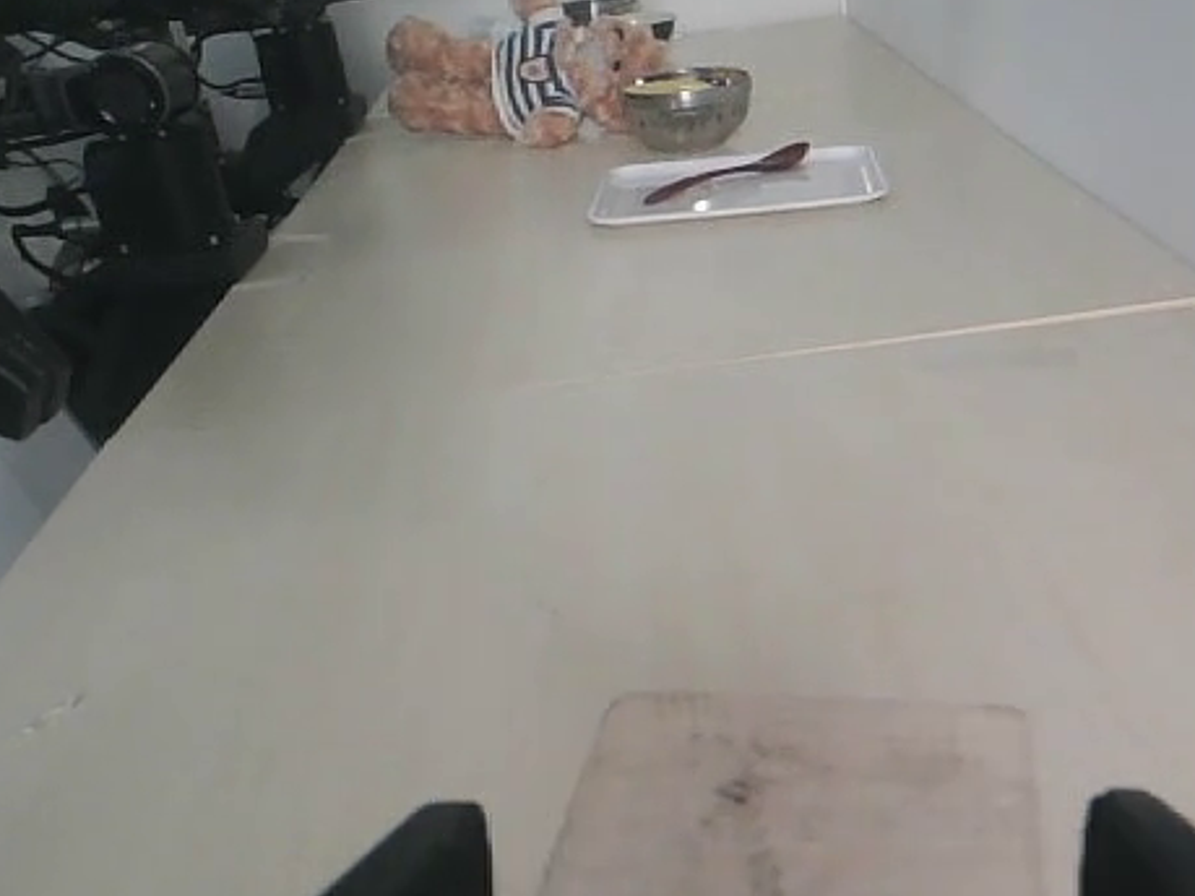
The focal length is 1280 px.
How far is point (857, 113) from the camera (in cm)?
145.8
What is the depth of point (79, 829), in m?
0.477
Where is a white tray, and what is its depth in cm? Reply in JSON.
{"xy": [829, 186], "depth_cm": 117.4}
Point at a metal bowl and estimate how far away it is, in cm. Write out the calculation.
Position in the image: (686, 105)
Edge pixels: (623, 109), (748, 109)
Apparent span = 748 − 623 = 125 px
Physical span ≈ 13.6 cm
Depth = focal length × physical span / apparent span = 1280 × 13.6 / 125 = 139.3 cm
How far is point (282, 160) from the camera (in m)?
1.488
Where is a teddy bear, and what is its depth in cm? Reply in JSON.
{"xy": [503, 79], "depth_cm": 151.2}
